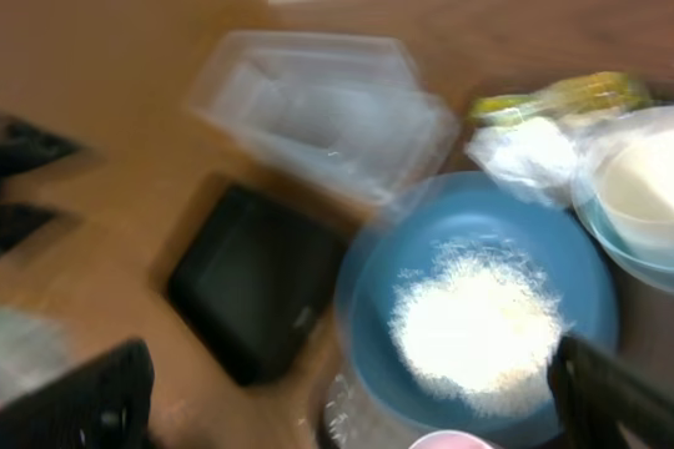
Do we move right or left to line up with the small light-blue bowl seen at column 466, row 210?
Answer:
Hmm, right.
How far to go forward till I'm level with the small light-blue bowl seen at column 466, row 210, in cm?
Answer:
26.6 cm from the fingertips.
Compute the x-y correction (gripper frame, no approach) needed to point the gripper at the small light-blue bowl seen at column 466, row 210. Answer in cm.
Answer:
You'd move 10.7 cm right and 7.0 cm down.
